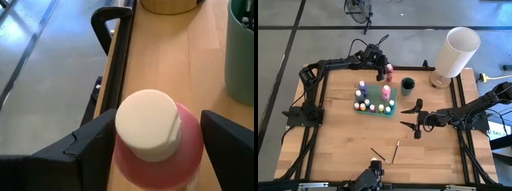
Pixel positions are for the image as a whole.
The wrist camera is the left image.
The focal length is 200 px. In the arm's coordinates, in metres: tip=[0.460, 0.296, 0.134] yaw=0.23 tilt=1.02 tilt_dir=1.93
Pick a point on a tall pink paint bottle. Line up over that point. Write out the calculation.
Tall pink paint bottle: at (153, 139)
Spot straight below the gripper: (158, 117)
Error right in the image ≈ 0.000 m
Error up in the image ≈ -0.022 m
Image right, in the arm's axes = (cos(yaw), sin(yaw)) = (cos(0.23), sin(0.23)) = (0.974, 0.228)
Image up, in the arm's axes = (-sin(yaw), cos(yaw)) = (-0.228, 0.974)
Move = error right × image right + error up × image up = 0.000 × (0.974, 0.228) + (-0.022) × (-0.228, 0.974) = (0.005, -0.021) m
New position = tip + move = (0.460, 0.296) + (0.005, -0.021) = (0.465, 0.275) m
Distance to move = √(0.005² + (-0.021)²) = 0.022 m
Lined up before moving (within 0.02 m)? 0.022 ≥ 0.02, so no
